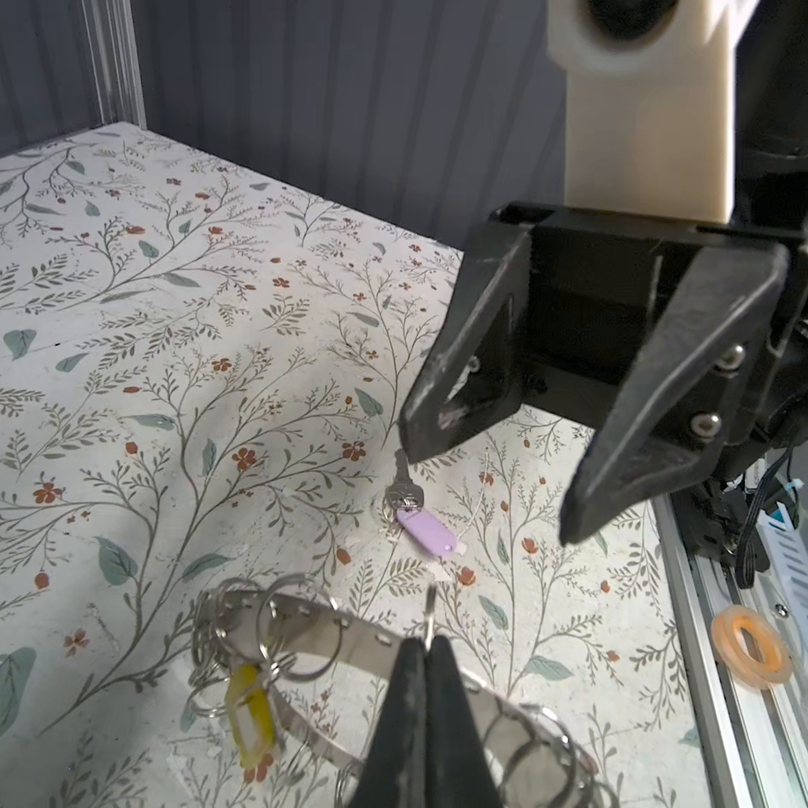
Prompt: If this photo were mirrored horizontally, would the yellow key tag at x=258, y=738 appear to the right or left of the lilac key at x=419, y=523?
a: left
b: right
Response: b: right

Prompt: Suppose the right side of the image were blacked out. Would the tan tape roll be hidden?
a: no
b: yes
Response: b: yes

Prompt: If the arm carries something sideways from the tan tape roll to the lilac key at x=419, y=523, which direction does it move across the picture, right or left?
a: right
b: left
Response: b: left

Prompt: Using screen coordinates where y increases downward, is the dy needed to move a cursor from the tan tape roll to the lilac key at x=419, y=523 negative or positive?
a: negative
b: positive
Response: a: negative

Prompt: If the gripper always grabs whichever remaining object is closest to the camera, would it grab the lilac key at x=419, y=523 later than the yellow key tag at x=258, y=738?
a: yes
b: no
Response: a: yes

